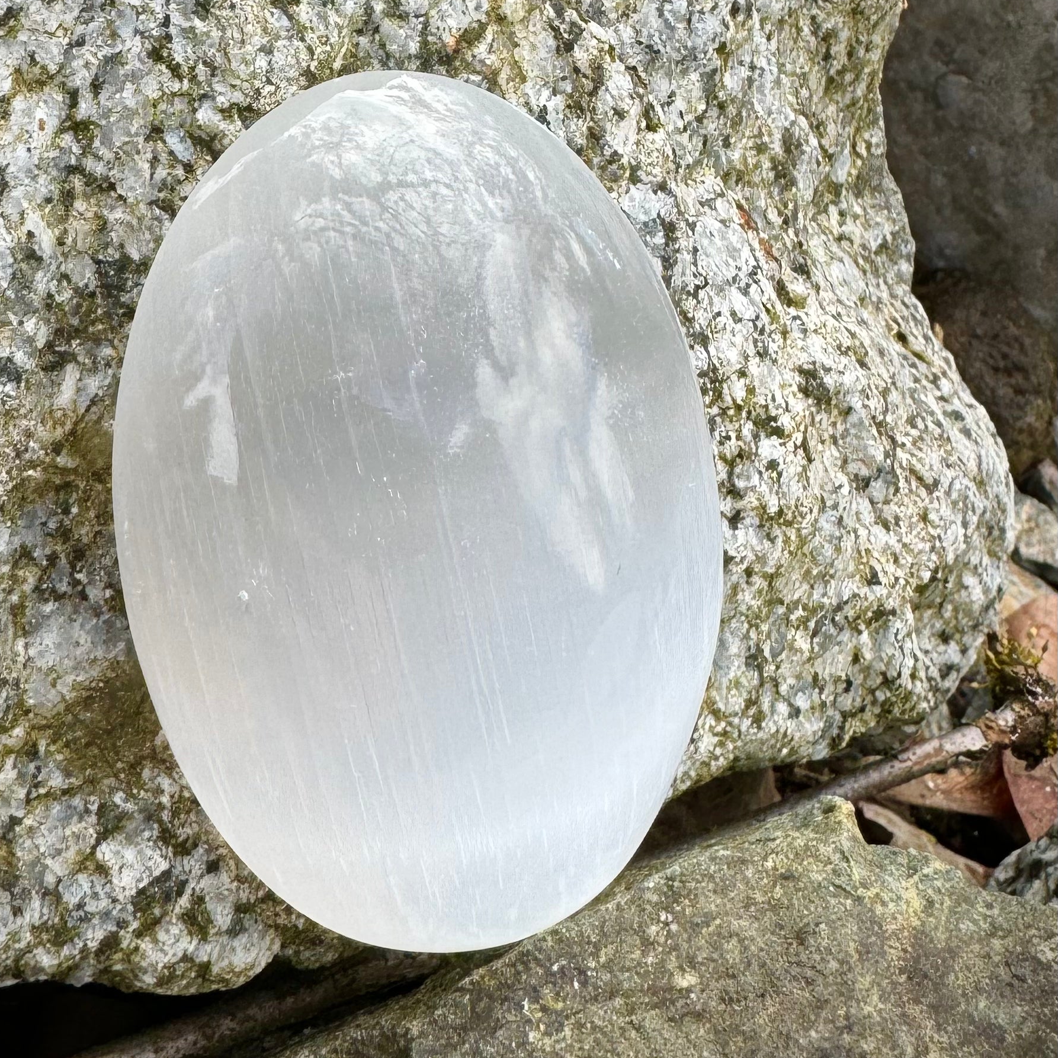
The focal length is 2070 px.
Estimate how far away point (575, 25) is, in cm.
20.2
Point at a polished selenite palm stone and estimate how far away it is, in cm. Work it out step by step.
Pixel: (416, 513)
Edges: (374, 74), (458, 946)
Size in the image = √((458 − 374)² + (946 − 74)²) = 876 px
Physical size ≈ 6.9 cm
Distance = focal length × physical size ÷ size in the image = 2070 × 6.9 ÷ 876 = 16.3 cm
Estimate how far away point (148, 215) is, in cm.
18.2
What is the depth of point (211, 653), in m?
0.16
